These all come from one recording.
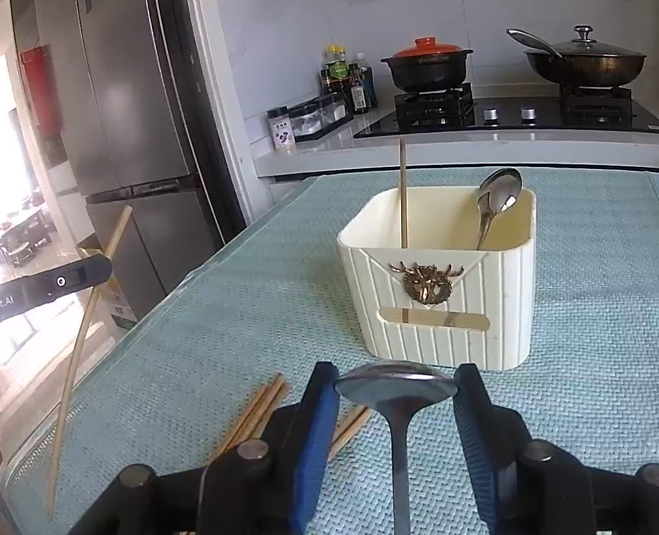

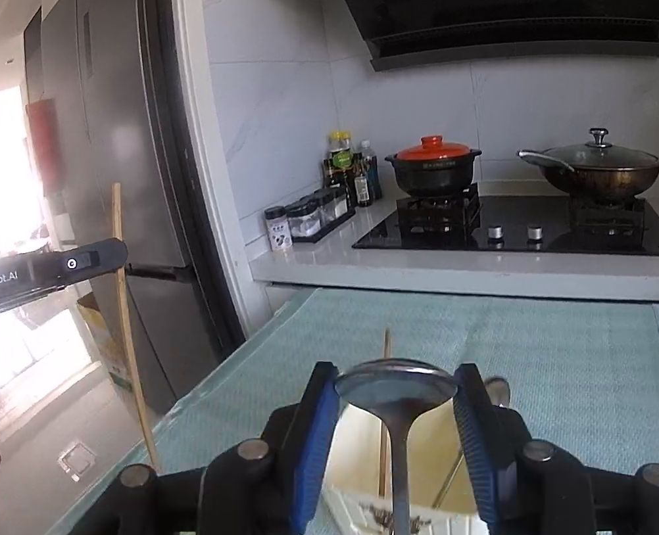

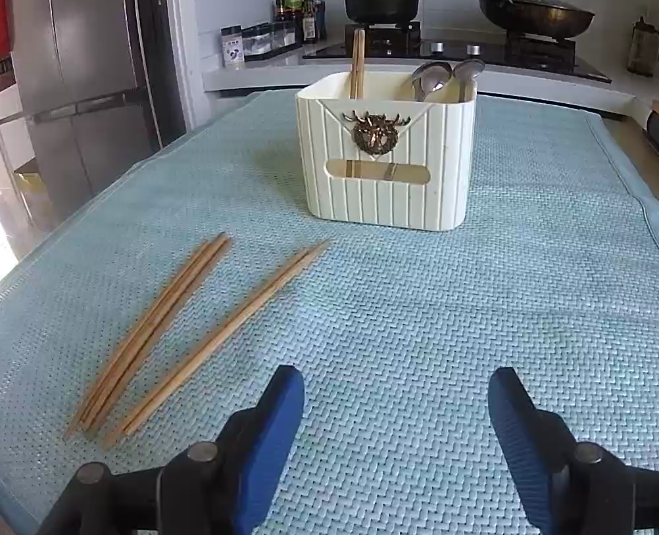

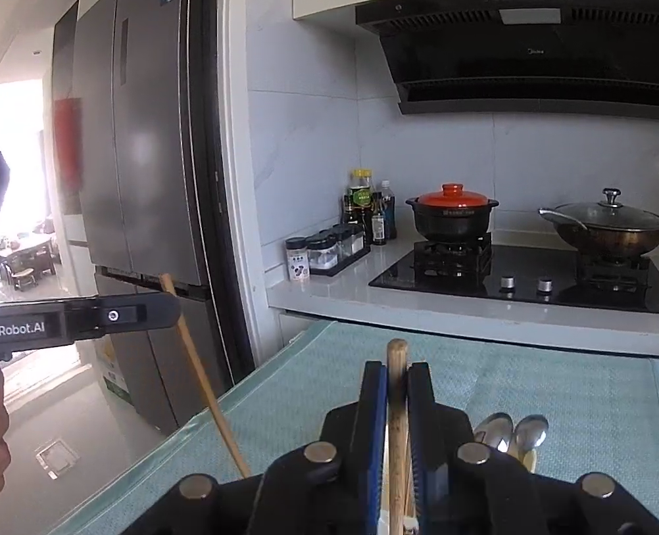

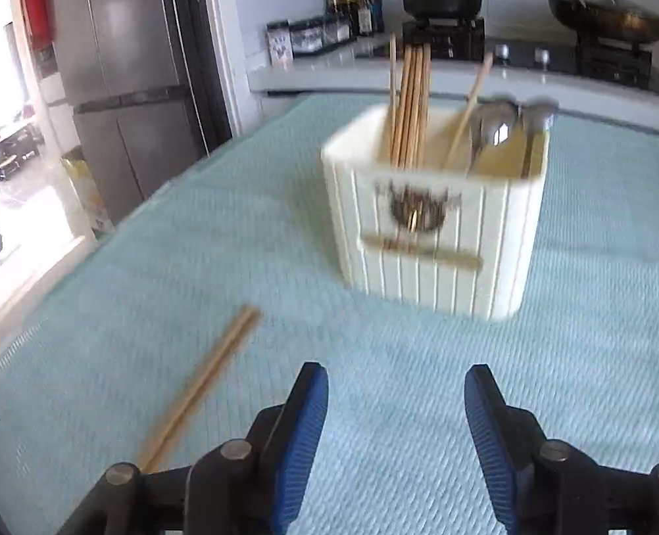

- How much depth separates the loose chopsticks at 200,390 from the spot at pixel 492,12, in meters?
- 0.699 m
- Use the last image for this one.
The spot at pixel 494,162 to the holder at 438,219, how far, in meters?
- 0.103 m
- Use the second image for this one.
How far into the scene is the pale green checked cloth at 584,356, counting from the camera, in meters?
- 0.510 m
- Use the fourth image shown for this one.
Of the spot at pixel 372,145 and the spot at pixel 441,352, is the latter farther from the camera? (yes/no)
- no
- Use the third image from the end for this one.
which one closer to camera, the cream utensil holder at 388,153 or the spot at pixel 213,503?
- the spot at pixel 213,503
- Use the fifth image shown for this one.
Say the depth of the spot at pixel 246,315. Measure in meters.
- 0.351 m
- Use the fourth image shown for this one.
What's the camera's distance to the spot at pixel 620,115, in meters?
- 0.865 m
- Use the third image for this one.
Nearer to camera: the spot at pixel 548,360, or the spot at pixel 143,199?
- the spot at pixel 548,360
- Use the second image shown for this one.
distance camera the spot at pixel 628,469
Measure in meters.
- 0.315 m
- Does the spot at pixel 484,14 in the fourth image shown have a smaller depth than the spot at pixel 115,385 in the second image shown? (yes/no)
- yes
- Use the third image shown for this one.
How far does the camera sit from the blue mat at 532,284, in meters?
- 0.300 m
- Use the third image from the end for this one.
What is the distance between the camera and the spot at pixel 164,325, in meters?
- 0.306 m
